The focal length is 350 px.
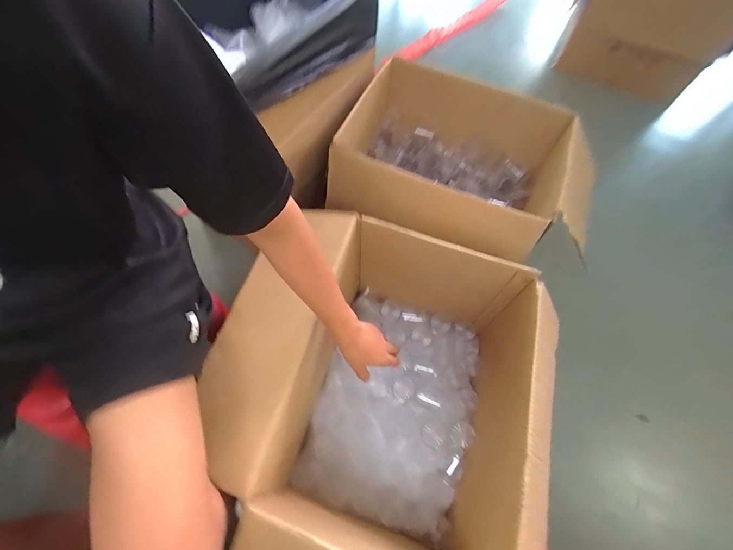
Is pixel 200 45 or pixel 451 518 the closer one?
pixel 200 45

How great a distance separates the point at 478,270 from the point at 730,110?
71.02 inches

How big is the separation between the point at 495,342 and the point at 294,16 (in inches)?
34.29

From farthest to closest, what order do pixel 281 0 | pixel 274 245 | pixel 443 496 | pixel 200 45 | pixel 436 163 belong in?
pixel 436 163 > pixel 281 0 > pixel 443 496 > pixel 274 245 > pixel 200 45

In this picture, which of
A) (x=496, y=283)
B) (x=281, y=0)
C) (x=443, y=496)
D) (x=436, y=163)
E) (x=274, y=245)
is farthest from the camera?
(x=436, y=163)

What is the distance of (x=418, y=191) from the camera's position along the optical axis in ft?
2.355

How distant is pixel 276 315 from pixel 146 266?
0.194 meters

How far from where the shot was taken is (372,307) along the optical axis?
91.1 cm

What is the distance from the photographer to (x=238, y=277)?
3.624 feet

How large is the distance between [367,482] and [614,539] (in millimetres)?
640

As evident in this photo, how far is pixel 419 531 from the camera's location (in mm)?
683

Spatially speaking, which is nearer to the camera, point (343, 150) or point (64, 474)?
point (343, 150)

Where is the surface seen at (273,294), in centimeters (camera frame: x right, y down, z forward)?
(-14.9, 3.2, 56.2)

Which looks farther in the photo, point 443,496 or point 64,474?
point 64,474

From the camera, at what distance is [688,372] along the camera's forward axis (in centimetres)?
166.2

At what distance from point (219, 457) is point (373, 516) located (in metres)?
0.380

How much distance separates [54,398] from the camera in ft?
1.557

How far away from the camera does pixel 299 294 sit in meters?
0.496

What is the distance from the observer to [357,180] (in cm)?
75.6

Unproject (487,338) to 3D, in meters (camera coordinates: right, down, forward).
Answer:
(0.266, 0.141, 0.774)

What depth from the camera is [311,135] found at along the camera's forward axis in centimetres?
78.8

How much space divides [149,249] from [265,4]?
0.755m

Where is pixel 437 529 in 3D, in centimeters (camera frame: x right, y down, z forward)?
(13.7, 48.9, 67.4)
